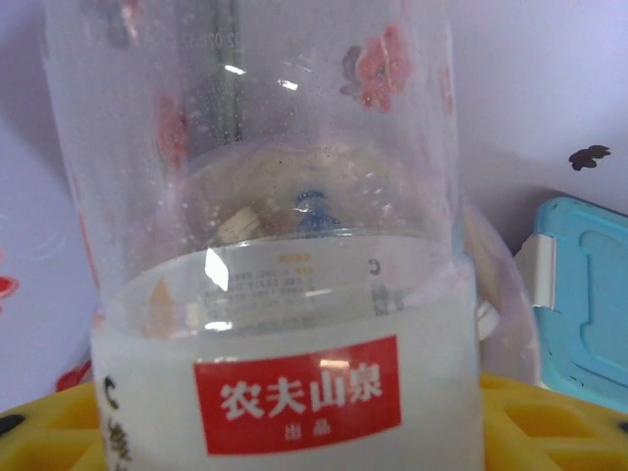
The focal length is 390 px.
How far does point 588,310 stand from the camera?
388 mm

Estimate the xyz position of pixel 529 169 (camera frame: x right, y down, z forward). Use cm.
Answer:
(27.8, -8.5, 49.4)

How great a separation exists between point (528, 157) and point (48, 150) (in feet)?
1.70

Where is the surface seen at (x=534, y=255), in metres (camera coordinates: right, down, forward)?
(0.244, 0.023, 0.424)

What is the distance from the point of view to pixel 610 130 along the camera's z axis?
0.42 metres

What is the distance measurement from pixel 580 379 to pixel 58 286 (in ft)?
1.69

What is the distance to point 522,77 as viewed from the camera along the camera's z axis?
1.345 feet

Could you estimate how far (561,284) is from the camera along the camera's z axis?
401 millimetres

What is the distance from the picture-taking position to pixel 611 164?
17.72 inches

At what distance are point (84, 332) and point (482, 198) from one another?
562 mm

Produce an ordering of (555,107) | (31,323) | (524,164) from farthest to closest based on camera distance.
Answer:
(524,164), (555,107), (31,323)

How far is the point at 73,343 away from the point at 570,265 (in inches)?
22.78

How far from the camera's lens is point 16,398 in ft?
1.31

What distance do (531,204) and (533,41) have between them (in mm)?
231

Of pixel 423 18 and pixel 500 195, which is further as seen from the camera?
pixel 500 195

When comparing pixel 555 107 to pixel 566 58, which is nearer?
pixel 566 58

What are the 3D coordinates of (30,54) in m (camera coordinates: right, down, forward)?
(-0.204, -0.130, 0.275)

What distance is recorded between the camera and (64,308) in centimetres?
41.9

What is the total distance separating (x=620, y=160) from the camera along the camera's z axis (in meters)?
0.44

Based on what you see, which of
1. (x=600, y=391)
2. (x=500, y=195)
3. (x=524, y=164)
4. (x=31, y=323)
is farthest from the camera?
(x=500, y=195)

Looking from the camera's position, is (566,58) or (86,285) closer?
(566,58)

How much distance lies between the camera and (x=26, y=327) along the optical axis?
1.227ft

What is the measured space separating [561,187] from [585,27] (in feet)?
0.67
